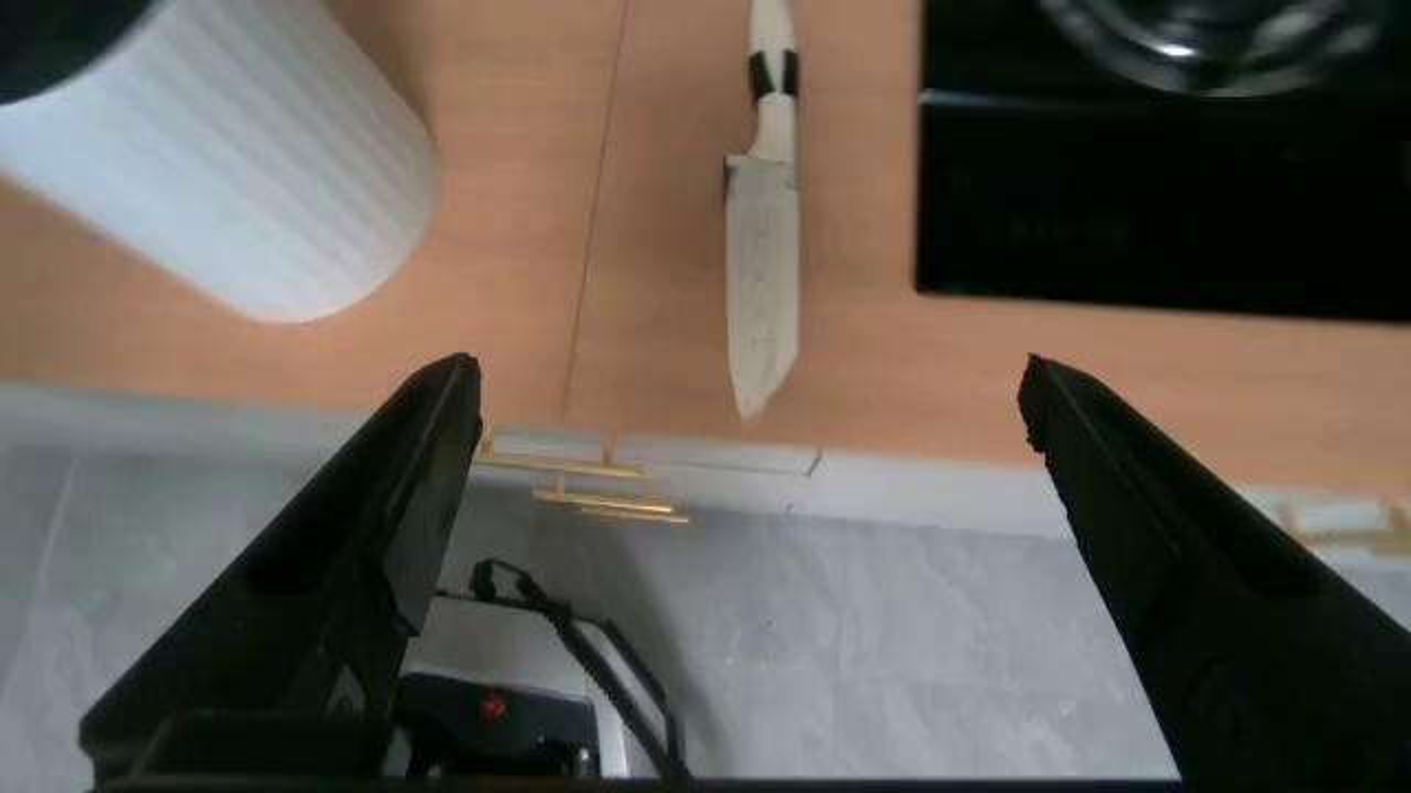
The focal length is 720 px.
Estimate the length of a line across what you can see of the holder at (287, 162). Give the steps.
Physical size ~ 18.2 cm
Edges: (103, 55), (420, 239)
Size in pixels = sqrt((420 - 103)**2 + (239 - 55)**2) = 367 px
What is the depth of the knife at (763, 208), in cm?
42.4
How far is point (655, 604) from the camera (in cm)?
112.6
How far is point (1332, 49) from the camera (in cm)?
42.9
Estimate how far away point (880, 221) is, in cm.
43.1
